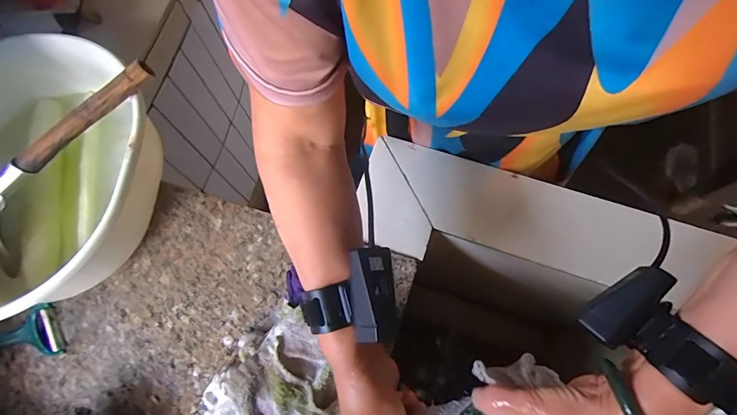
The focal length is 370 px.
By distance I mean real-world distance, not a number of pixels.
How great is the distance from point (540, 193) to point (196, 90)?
2.187 feet

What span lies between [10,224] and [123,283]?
0.132 metres

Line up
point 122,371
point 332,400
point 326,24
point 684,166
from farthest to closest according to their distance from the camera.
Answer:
point 684,166, point 122,371, point 332,400, point 326,24

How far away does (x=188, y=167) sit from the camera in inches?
31.12

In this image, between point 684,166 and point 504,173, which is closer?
point 504,173

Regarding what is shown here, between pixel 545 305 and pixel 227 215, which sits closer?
pixel 227 215

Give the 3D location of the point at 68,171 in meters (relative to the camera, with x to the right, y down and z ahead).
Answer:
(-0.368, -0.045, 0.450)

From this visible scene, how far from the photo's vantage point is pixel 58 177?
1.452 ft

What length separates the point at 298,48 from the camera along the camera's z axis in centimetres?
20.9

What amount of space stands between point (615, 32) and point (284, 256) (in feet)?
1.261

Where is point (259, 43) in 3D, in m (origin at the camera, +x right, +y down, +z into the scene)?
(-0.062, -0.095, 0.210)

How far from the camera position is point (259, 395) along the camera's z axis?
0.356m

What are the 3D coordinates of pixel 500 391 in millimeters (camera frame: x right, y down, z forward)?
(107, 150, 299)

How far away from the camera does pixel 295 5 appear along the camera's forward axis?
0.613 feet

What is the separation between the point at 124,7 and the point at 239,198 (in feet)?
1.669

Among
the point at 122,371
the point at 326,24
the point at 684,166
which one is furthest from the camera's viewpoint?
the point at 684,166

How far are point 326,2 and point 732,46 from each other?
0.181 meters

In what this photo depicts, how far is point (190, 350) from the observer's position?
42.4cm

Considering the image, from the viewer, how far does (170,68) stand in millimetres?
648

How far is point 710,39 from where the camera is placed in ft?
0.502

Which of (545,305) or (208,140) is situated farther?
(545,305)

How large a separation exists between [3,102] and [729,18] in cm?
69.2

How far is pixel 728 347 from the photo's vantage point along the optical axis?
22.4 cm
